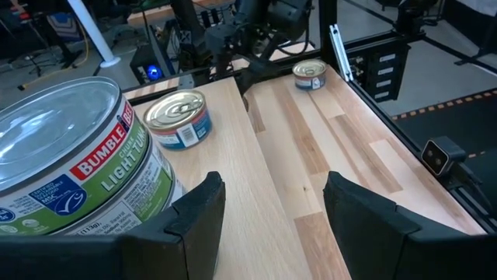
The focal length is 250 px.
finger-to-gold-lidded tin seen at 176,117 gap: 9 inches
